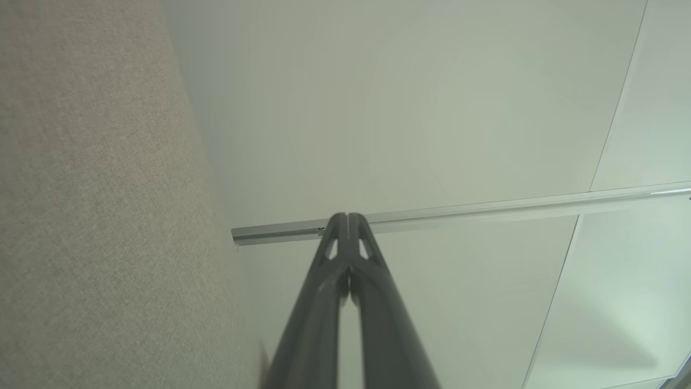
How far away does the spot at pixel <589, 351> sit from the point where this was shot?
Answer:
90.6 centimetres
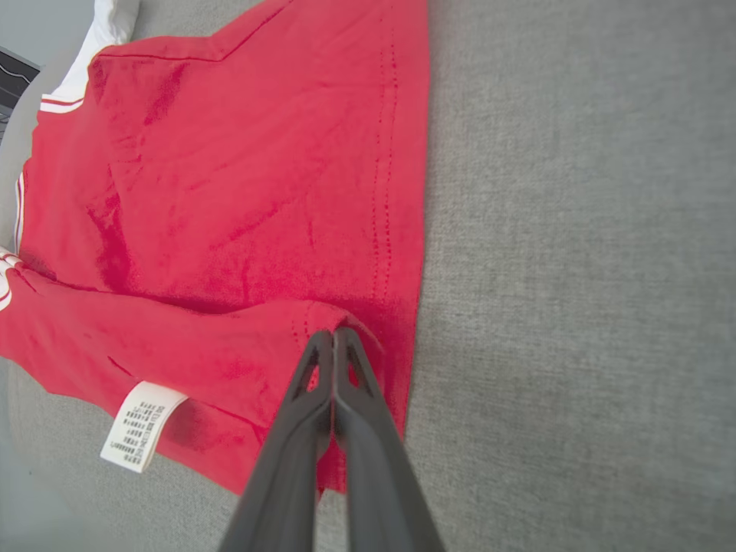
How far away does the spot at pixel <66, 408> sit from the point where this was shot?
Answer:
25.5 centimetres
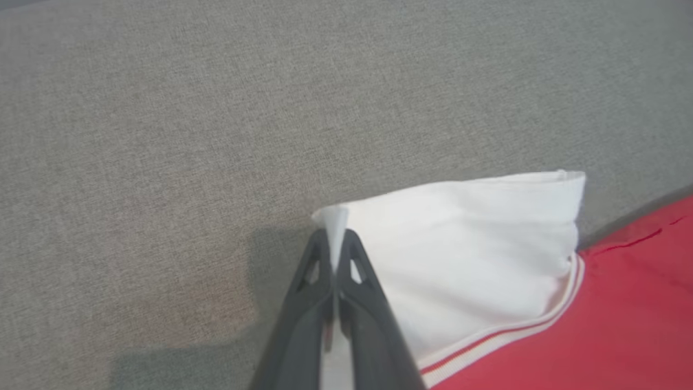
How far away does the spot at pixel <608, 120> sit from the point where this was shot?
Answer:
24.7 centimetres
